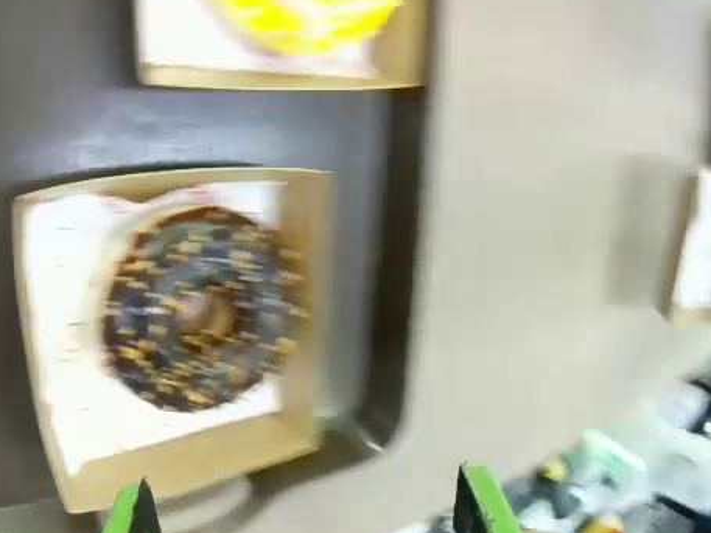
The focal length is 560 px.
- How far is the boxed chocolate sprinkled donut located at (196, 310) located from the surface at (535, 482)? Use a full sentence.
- A string stretched from the boxed chocolate sprinkled donut located at (196, 310) to the surface at (535, 482) would measure 28.5 inches.
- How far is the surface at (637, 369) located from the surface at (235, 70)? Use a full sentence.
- A string stretched from the surface at (637, 369) to the surface at (235, 70) would measure 20.9 inches.
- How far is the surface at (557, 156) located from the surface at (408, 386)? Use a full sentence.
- A string stretched from the surface at (557, 156) to the surface at (408, 386) would measure 8.1 inches.
